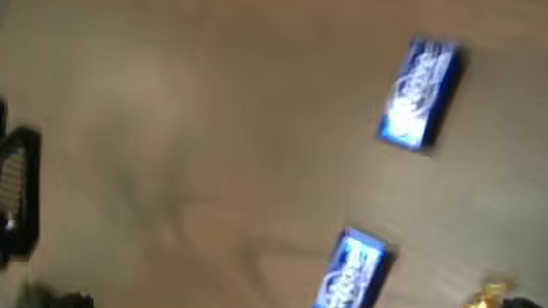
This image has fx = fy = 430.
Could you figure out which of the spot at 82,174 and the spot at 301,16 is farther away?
The spot at 82,174
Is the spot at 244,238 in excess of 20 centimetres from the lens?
Yep
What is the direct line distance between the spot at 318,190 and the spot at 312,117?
6.4 centimetres
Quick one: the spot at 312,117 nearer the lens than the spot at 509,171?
Nope
